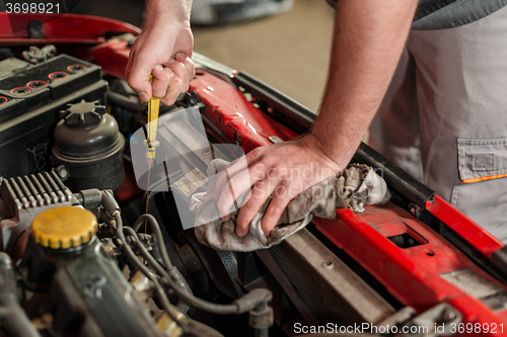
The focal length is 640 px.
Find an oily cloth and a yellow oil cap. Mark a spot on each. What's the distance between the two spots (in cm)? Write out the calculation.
Oily cloth: at (296, 209), depth: about 83.8 cm
Yellow oil cap: at (64, 228), depth: about 71.0 cm
Gap in the image plane: about 26.6 cm
Depth gap = 83.8 - 71.0 = 12.8 cm
Distance = sqrt(gap in the image plane^2 + depth gap^2) = sqrt(26.6^2 + 12.8^2) = 29.5 cm
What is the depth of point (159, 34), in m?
0.993
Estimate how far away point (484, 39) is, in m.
1.023
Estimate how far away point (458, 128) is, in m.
1.080
